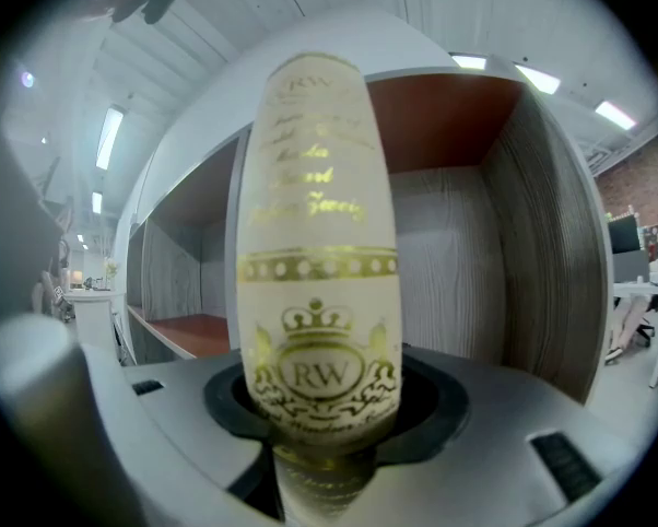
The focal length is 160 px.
Q1. Given the surface at 230,234 and the surface at 202,145, return the one farther from the camera.
A1. The surface at 202,145.

Q2. Looking at this photo, would you say the surface at 215,230 is nearer to the camera than the surface at 456,350? Reply YES or NO.
A2. NO.

Q3. Camera-to-surface at 380,120 range? Roughly is fine.
A3. 12 cm.

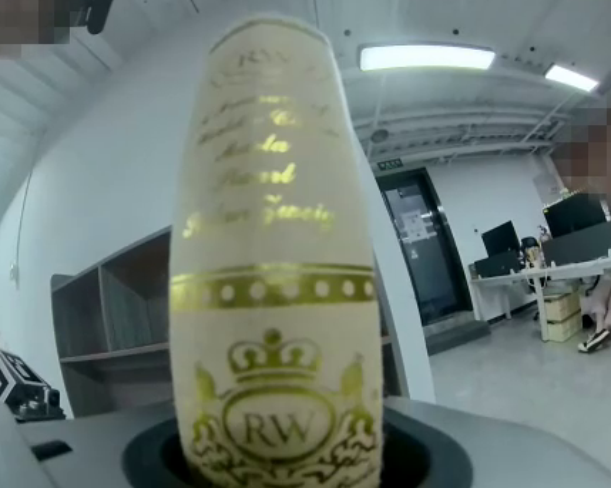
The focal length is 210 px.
Q4. Given the surface at 453,308 and the surface at 465,362, return the one farther from the camera.
A4. The surface at 453,308.

Q5. Camera-to-surface at 457,232 range? Roughly is fine.
A5. 296 cm.

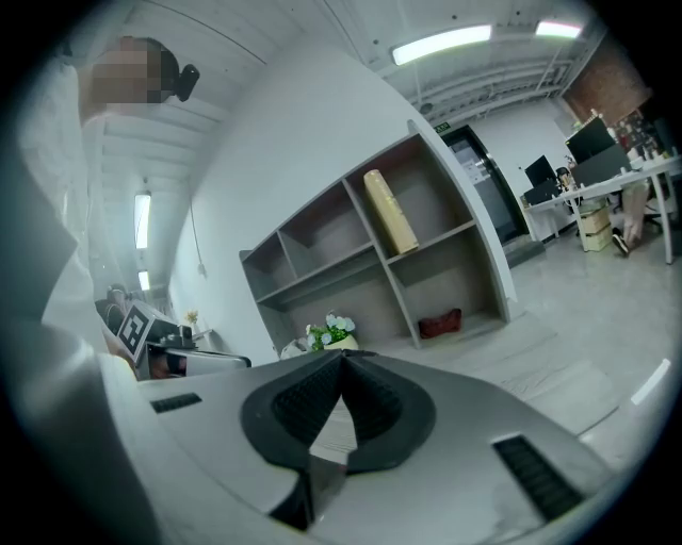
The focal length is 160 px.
Q6. Given the surface at 398,126 and the surface at 253,229, return the one farther from the camera.
A6. The surface at 253,229.

Q7. Camera-to-surface at 379,263 range? Roughly is fine.
A7. 57 cm.

